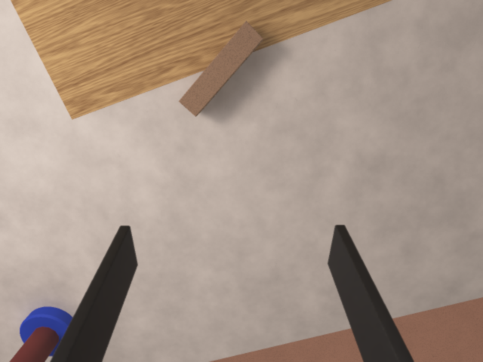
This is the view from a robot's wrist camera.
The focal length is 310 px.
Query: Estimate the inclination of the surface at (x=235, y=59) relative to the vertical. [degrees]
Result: 90
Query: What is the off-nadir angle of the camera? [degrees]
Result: 19
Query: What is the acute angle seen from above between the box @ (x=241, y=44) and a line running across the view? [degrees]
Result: 47
